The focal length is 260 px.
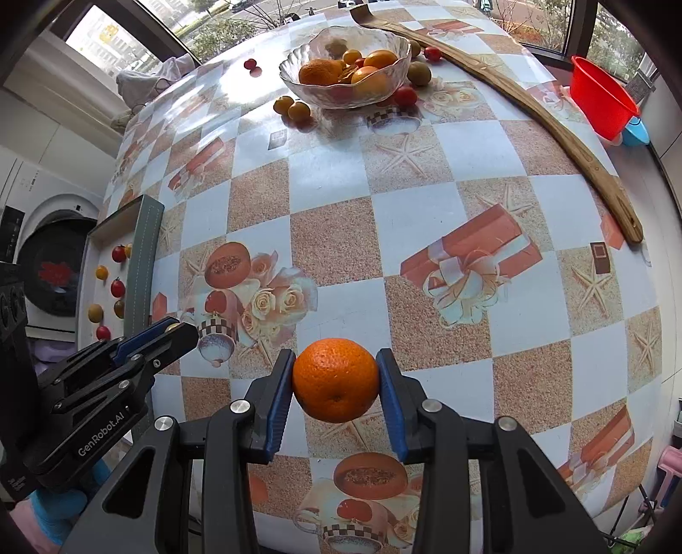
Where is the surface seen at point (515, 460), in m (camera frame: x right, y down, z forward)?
(0.047, 0.044, 0.045)

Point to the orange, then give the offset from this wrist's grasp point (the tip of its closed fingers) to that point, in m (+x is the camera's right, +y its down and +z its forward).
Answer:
(336, 380), offset (-0.001, -0.004, -0.037)

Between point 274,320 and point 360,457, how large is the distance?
0.12 meters

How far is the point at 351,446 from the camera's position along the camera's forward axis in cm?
16.1

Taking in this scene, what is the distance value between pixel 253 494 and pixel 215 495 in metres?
0.19

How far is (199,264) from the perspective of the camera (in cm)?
22.8

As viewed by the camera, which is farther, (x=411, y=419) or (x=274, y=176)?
(x=274, y=176)

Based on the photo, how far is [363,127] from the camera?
20.2 centimetres

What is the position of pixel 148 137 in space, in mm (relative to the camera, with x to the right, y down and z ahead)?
(-360, -296, 345)

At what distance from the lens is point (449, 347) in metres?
0.15

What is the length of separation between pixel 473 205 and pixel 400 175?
0.06 m

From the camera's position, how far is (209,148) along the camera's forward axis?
0.857 ft

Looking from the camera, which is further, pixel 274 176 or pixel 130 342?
pixel 274 176

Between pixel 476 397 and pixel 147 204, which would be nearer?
pixel 476 397

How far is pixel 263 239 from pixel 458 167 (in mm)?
169

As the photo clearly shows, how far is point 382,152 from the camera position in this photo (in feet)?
0.63

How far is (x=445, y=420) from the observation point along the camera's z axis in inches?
2.56

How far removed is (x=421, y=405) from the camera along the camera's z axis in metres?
0.07
